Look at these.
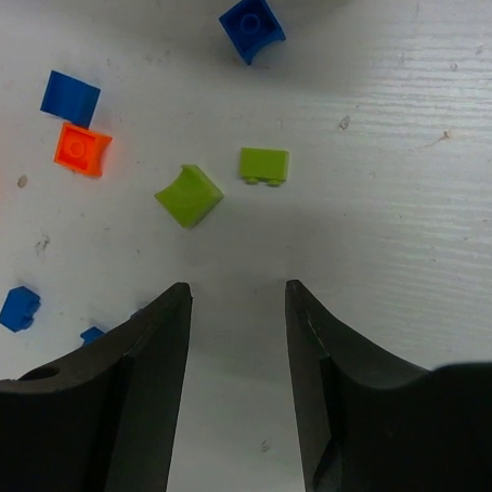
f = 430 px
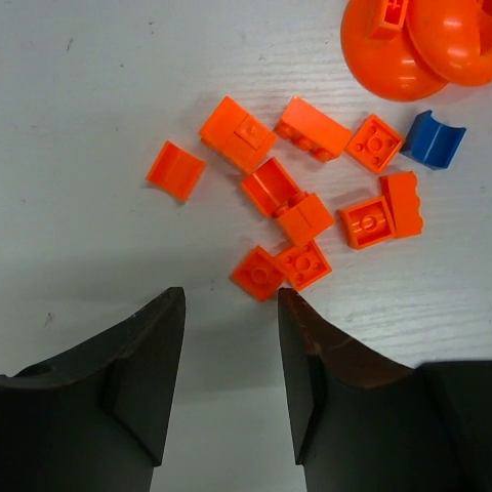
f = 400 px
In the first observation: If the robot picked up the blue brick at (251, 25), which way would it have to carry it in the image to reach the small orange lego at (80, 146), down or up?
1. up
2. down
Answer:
2. down
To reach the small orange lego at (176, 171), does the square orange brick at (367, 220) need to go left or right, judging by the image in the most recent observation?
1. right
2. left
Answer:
2. left
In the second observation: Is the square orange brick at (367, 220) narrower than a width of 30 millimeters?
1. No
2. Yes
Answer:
2. Yes
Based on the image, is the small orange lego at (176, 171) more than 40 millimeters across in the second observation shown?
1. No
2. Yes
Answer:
1. No
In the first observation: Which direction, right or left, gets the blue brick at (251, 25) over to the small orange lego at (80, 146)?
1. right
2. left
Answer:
2. left
